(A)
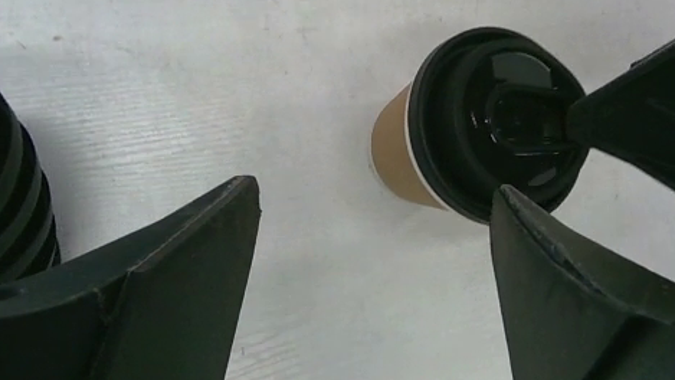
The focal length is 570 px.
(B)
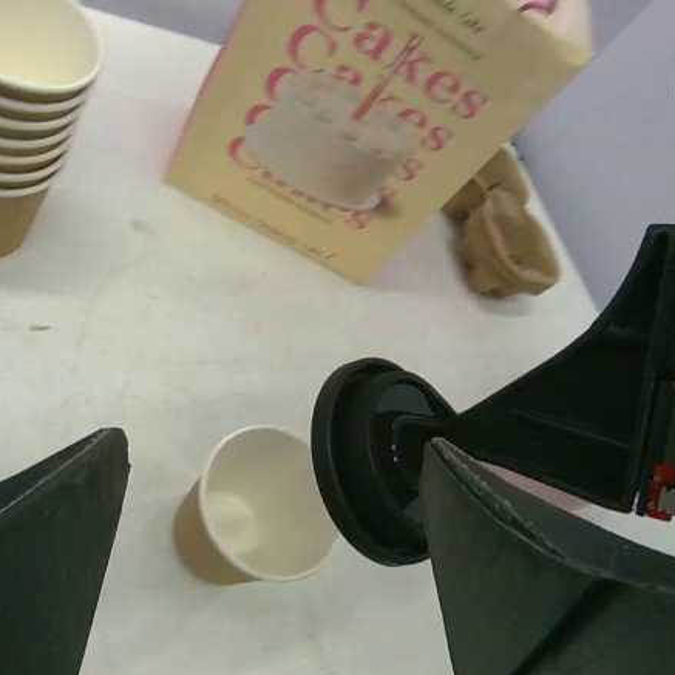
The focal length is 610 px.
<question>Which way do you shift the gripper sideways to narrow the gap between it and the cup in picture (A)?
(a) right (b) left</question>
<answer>a</answer>
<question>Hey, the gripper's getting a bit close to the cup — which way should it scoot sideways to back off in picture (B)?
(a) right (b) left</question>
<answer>a</answer>
